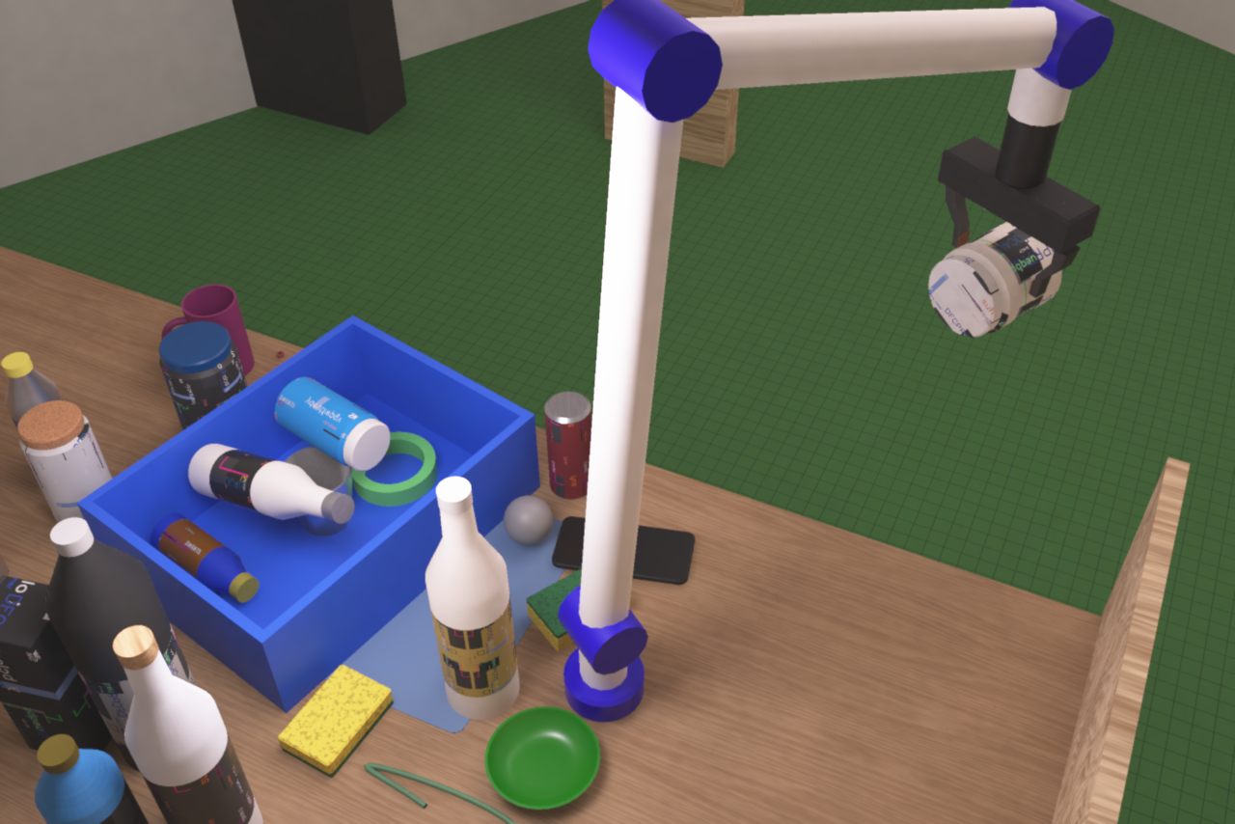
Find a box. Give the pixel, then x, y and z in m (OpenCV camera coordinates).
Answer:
[41, 672], at (-0.521, 0.236, 1.109)

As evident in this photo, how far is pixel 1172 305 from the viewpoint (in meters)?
2.939

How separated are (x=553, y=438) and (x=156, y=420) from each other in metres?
0.549

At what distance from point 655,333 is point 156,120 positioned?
9.868 feet

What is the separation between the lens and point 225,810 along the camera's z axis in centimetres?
108.3

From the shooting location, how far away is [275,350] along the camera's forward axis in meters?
1.676

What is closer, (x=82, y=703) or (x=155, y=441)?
(x=82, y=703)

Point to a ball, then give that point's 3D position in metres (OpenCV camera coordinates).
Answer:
(528, 520), at (-0.100, 0.122, 1.377)

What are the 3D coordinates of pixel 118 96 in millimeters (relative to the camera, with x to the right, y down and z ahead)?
(-1392, -878, 3418)

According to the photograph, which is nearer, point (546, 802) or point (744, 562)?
point (546, 802)

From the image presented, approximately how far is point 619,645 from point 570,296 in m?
1.889

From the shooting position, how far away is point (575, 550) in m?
1.398

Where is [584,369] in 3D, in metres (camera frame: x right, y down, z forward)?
(-0.076, -0.098, 2.792)

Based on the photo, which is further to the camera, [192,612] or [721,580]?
[721,580]

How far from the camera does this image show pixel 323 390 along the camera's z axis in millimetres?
1400

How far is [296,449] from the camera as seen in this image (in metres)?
1.530

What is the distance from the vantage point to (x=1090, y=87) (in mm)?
3715

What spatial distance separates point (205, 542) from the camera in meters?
1.356

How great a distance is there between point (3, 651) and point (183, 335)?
0.475 metres
